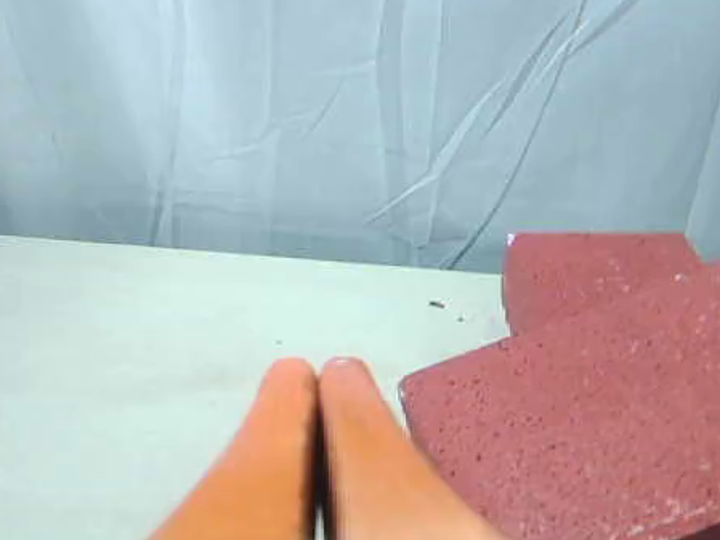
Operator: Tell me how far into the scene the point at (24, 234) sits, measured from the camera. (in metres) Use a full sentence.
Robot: The distance between the lens and the point at (24, 234) is 0.738 metres.
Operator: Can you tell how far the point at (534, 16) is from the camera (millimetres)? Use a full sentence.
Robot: The point at (534, 16) is at a depth of 687 millimetres.
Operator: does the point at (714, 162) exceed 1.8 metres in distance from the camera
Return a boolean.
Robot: false
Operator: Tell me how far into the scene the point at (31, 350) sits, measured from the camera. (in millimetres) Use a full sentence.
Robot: The z-distance from the camera to the point at (31, 350) is 527 millimetres.
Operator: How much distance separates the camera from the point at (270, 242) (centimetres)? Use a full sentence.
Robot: The distance from the camera to the point at (270, 242) is 75.8 centimetres.
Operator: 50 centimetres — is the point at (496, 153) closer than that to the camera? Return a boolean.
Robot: false
